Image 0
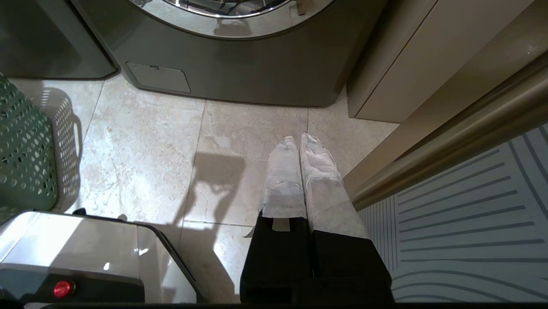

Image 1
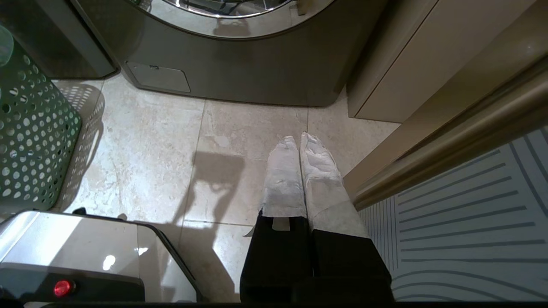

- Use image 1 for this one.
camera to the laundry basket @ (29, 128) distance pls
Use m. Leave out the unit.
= 0.609
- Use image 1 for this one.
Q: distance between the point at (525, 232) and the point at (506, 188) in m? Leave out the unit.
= 0.032
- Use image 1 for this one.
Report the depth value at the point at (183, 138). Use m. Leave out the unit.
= 0.828
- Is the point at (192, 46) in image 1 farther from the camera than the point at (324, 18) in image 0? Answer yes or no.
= Yes
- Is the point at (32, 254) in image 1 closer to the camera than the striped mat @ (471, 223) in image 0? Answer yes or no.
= No
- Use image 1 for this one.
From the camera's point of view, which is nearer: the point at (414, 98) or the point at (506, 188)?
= point at (506, 188)
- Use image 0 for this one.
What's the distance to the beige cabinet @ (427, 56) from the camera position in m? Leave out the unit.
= 0.609
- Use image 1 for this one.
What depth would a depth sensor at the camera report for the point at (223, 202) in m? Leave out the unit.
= 0.767
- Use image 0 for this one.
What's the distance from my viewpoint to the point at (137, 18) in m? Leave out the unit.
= 0.597
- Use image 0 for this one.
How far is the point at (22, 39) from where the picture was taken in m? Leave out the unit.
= 0.716
